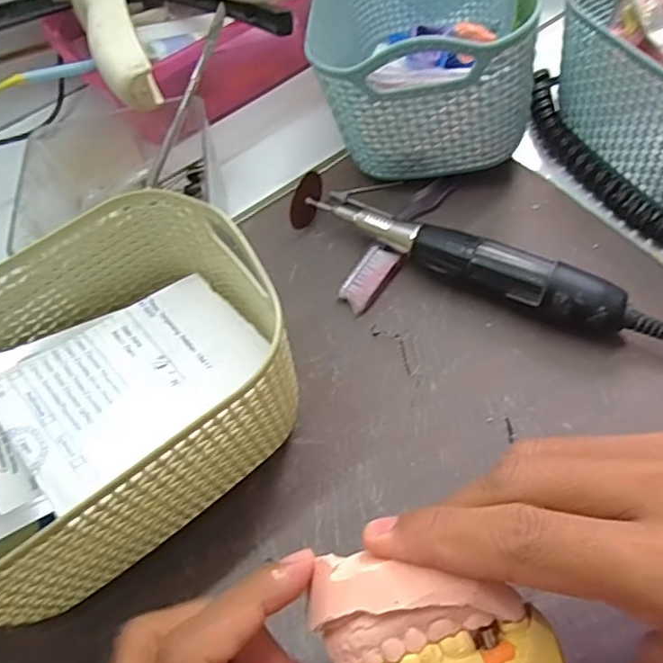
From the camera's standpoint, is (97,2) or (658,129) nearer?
(658,129)

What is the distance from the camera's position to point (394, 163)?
1.068ft

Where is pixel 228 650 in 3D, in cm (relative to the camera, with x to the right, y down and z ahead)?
(-2.7, 8.4, 16.1)

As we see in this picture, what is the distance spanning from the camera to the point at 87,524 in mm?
203

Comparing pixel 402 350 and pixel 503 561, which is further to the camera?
pixel 402 350

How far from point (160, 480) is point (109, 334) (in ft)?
0.290

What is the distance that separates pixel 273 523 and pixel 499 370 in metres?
0.127

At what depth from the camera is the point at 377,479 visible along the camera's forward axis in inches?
10.50

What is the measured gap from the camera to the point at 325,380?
0.961 ft

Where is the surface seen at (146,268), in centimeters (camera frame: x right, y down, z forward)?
(-9.0, -3.1, 29.3)

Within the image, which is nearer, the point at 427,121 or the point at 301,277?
the point at 427,121

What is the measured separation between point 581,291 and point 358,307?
0.109 metres

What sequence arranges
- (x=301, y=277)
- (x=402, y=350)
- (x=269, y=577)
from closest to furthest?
(x=269, y=577)
(x=402, y=350)
(x=301, y=277)

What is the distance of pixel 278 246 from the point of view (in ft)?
1.120

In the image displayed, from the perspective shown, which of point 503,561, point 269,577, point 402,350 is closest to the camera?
point 503,561

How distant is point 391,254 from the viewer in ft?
1.036

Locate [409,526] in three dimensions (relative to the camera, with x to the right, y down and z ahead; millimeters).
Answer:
(22, 55, 167)

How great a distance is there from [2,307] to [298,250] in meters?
0.148

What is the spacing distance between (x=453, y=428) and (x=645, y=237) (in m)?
0.153

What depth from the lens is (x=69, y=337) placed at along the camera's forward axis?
27.4cm

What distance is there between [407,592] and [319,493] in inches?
4.23

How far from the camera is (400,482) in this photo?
0.264 metres

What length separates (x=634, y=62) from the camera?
269 mm
